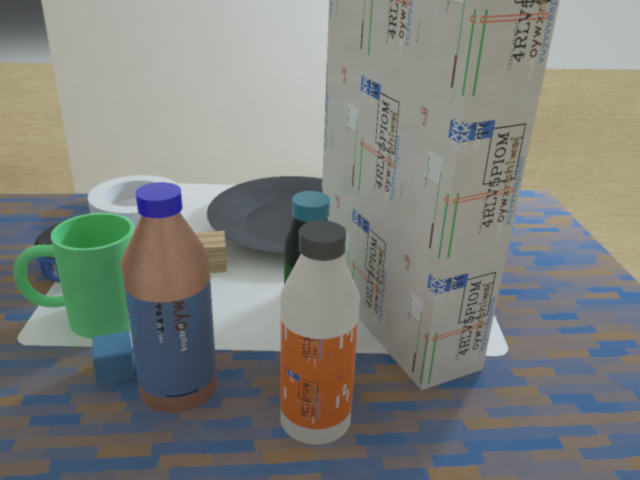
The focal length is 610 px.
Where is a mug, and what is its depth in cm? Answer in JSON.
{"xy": [85, 272], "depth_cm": 50.7}
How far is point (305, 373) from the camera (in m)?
0.414
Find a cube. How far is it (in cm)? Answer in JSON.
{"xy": [113, 358], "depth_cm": 48.1}
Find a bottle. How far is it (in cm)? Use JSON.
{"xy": [169, 304], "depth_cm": 42.0}
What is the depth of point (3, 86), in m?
4.203
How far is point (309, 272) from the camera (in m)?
0.389
